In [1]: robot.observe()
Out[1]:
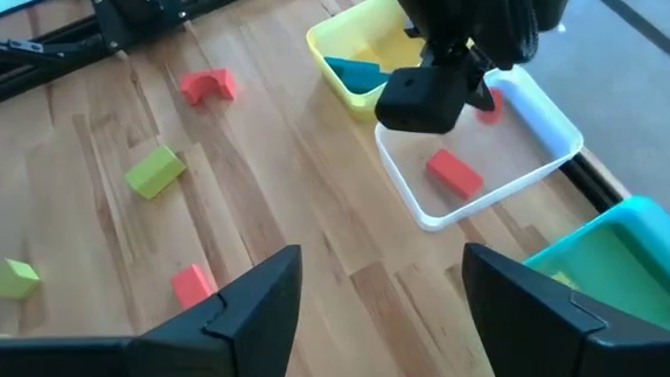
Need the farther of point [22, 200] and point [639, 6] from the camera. point [639, 6]
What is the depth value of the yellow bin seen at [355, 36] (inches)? 20 inches
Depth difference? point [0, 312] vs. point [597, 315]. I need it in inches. 15 inches
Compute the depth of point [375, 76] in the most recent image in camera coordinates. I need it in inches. 19 inches
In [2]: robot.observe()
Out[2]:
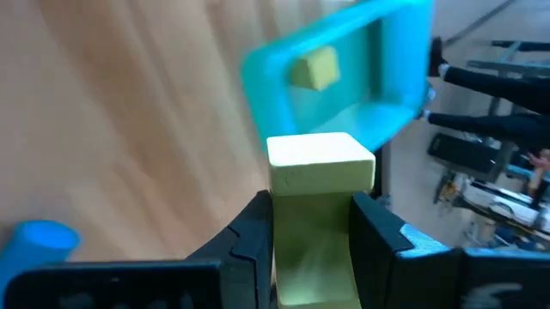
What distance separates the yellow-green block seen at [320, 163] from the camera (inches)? 3 inches
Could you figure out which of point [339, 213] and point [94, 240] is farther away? point [94, 240]
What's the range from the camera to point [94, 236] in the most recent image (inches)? 8 inches
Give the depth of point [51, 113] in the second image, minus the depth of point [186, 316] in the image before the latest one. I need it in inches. 4 inches
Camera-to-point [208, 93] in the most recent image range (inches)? 9 inches
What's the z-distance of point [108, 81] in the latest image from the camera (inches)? 7 inches
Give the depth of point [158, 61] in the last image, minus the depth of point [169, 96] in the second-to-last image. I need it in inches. -14 inches
